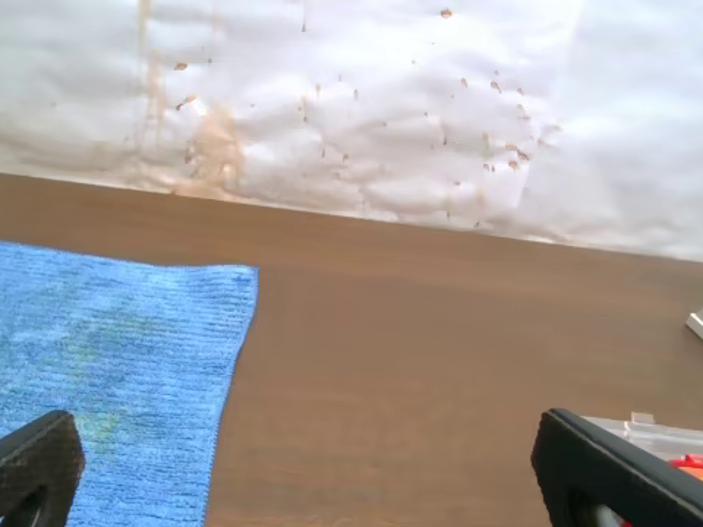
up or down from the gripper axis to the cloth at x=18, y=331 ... down
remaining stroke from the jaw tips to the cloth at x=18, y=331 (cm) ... 21.5
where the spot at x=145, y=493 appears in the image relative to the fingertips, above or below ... below
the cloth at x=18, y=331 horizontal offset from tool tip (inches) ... left by 9.0
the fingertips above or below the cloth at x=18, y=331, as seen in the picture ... below
